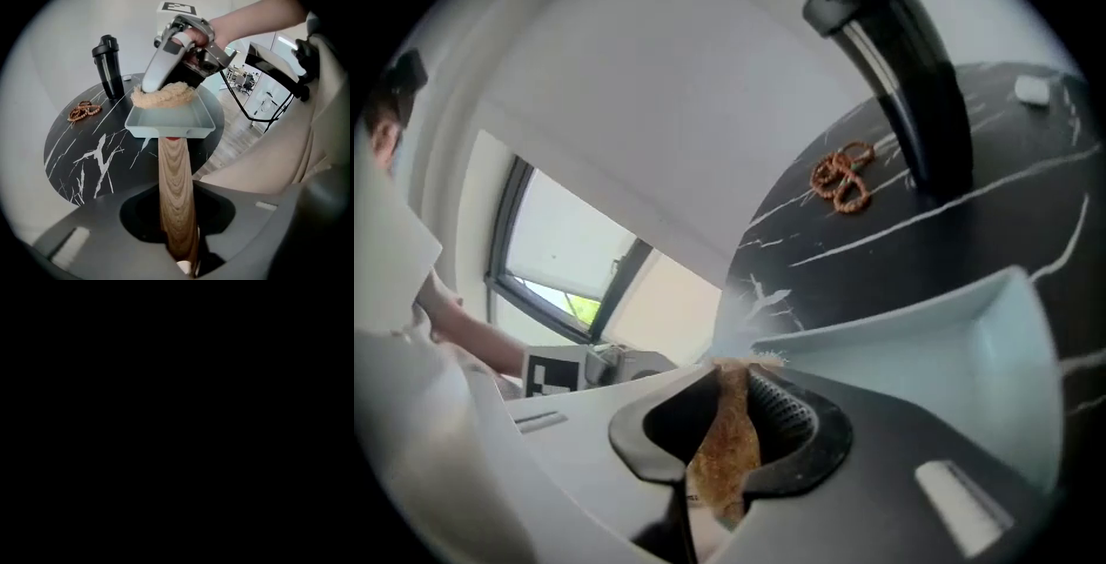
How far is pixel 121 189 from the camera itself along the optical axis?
4.06 inches

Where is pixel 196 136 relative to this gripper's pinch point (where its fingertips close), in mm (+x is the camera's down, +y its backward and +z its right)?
(-59, -49, 34)

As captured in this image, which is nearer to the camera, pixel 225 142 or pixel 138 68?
pixel 138 68

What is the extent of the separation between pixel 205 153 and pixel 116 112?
263 mm

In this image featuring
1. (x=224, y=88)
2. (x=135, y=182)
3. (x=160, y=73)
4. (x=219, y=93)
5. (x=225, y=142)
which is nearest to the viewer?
(x=160, y=73)

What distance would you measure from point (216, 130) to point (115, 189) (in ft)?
0.81

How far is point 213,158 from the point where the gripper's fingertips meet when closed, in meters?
0.92

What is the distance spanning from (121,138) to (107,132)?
47mm

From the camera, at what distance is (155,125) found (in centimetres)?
18.2

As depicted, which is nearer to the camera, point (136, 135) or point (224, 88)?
point (136, 135)

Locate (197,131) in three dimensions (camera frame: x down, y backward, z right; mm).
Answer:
(-13, -138, 38)

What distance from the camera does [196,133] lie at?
14.2 centimetres

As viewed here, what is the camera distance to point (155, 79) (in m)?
0.09

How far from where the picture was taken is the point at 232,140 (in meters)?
1.09

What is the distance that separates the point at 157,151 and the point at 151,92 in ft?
0.32

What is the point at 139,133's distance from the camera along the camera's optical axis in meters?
0.14

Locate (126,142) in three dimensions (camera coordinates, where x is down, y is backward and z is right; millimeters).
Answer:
(8, -153, -98)

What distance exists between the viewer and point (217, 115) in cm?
24.1

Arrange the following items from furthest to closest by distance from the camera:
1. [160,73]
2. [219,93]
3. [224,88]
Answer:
[224,88], [219,93], [160,73]

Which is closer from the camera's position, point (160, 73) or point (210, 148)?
point (160, 73)

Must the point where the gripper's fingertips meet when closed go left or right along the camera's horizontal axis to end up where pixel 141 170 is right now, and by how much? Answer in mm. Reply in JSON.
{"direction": "left", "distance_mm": 64}

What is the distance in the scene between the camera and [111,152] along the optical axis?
13.6cm

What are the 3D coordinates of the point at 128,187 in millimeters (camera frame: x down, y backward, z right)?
(75, -107, -73)

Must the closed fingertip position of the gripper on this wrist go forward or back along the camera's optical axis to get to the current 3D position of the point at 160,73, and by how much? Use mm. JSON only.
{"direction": "back", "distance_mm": 28}

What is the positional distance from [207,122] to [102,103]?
361 millimetres

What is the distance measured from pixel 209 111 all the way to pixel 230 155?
37.87 inches

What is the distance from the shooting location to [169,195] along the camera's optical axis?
79 mm
